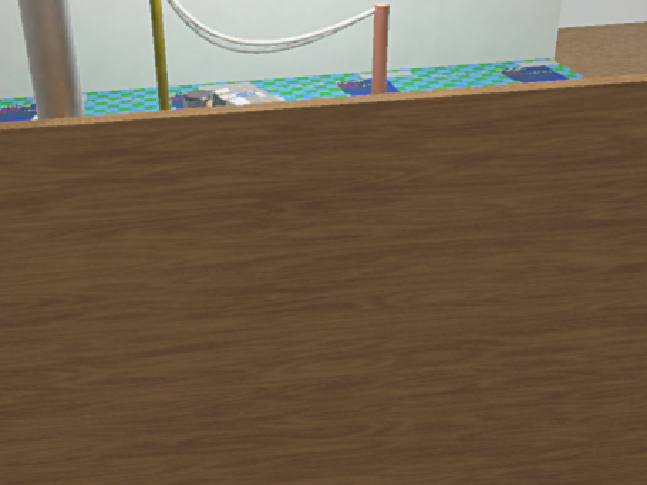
[request] I'd like the distance from the camera to the spot at pixel (452, 327).
[reply] ~30.8in.
[request] How far is the spot at pixel (76, 88) located from the spot at pixel (376, 397)?
[reply] ~20.4in.
[request] Depth of the spot at pixel (376, 397) from the viewer?
[reply] ~31.8in.
[request] Is the separation between the spot at pixel (138, 270) and the camera under 10in? Write 1 for yes and 0 for no.
[reply] 0
[request] Please tell me the depth of the spot at pixel (364, 73) as seen from the camera.
[reply] ~72.5in.
[request] Estimate how far from the lens the spot at pixel (383, 80) is.
[reply] ~53.3in.
